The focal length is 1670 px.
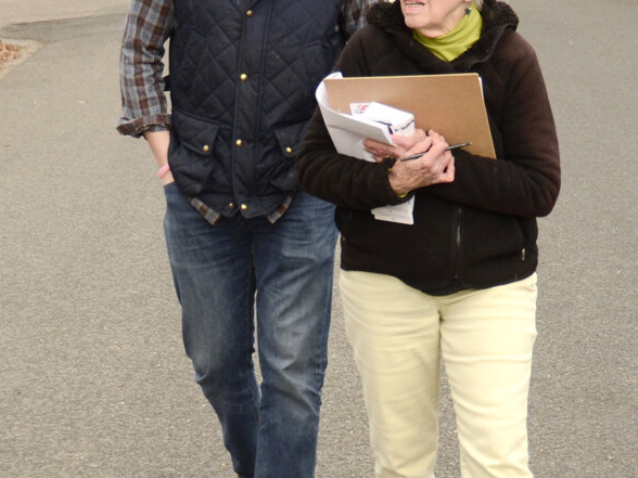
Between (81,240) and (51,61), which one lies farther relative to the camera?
(51,61)

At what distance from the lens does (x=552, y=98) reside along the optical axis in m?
12.8

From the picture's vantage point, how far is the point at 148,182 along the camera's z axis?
1024 cm

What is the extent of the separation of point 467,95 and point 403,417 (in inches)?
30.7

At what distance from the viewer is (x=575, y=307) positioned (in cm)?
718

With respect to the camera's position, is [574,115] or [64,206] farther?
[574,115]

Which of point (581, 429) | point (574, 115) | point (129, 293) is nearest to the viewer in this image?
point (581, 429)

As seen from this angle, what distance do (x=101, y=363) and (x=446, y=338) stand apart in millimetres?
2927

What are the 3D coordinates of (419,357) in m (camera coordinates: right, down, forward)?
(0.23, 0.27, 3.78)

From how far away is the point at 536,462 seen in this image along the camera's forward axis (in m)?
5.26

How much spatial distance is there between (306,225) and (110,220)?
514cm

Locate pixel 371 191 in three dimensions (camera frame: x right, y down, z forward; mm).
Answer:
(115, -105, 3648)

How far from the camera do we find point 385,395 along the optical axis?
381 centimetres

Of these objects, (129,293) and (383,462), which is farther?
(129,293)

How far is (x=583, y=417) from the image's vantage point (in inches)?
225

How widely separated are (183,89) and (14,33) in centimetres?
1588

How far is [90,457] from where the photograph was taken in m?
5.35

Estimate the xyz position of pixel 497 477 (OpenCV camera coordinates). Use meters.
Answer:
(0.39, 0.52, 3.65)

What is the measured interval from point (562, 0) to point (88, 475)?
16.5 metres

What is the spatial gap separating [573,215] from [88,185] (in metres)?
3.02

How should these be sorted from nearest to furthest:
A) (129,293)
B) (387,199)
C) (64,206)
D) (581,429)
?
(387,199) → (581,429) → (129,293) → (64,206)

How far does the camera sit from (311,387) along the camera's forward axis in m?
4.16

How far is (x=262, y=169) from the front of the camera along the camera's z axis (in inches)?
161
